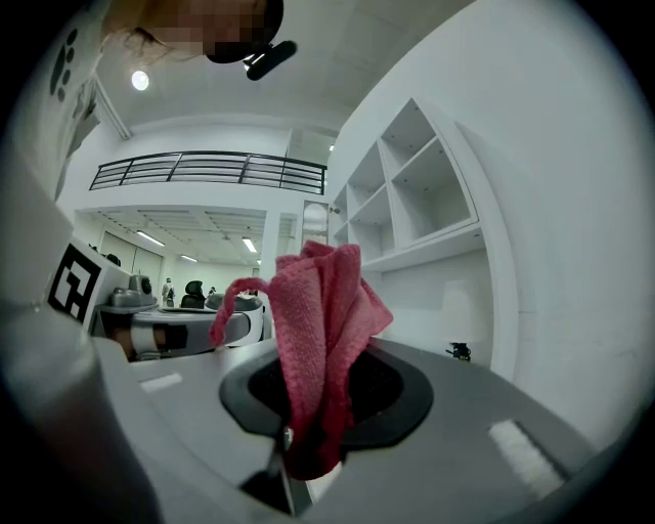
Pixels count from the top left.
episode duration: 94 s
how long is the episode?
94 s
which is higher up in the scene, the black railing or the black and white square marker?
The black railing is higher up than the marker.
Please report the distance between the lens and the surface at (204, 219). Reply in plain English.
The camera's distance to the surface at (204, 219) comes out to 2.598 m.
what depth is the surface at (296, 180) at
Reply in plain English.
The surface at (296, 180) is at a depth of 2.788 m.
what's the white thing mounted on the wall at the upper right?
It's a set of open cubby shelves.
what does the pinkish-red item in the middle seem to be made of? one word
Fabric
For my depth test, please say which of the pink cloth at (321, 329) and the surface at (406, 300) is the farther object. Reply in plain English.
Of the pink cloth at (321, 329) and the surface at (406, 300), the one sitting further away is the surface at (406, 300).
